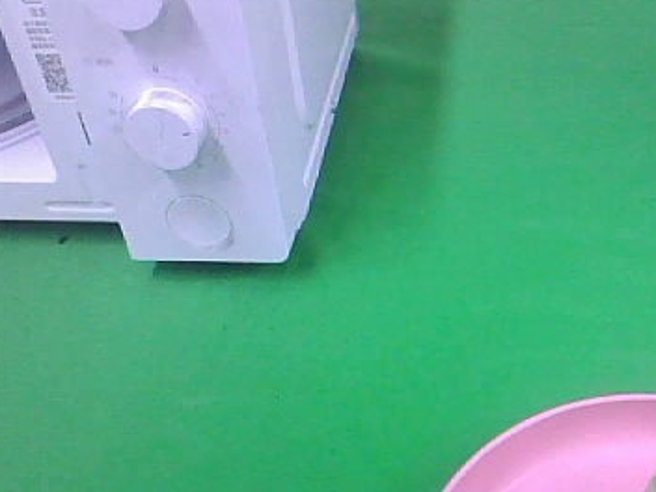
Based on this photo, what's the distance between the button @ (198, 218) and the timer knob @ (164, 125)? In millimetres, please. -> 69 mm.
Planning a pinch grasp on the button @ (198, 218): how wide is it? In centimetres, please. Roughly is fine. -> 4 cm.
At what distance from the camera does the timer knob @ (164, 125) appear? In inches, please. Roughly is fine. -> 18 in.
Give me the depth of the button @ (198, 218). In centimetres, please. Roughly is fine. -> 51 cm.
